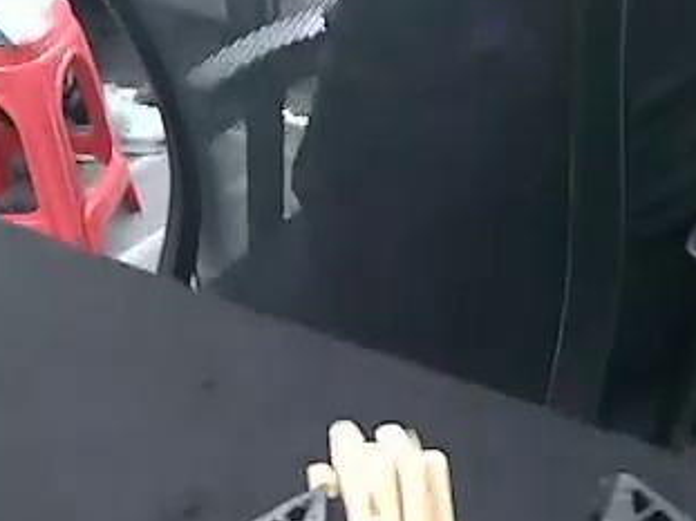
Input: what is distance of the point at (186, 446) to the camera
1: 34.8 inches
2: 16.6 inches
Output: 2
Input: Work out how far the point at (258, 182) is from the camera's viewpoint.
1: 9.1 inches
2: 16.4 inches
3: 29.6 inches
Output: 3
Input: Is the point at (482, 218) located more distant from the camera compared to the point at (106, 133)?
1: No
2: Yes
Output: 1
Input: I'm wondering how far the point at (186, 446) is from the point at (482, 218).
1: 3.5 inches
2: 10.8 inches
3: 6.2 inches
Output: 2
